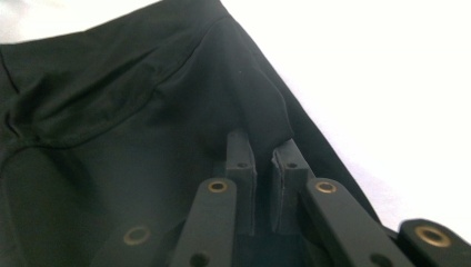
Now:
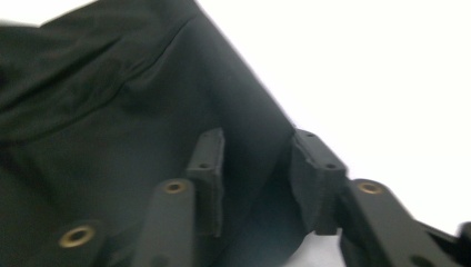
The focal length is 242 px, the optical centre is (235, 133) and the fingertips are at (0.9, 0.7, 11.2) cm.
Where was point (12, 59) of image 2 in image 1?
[59, 68]
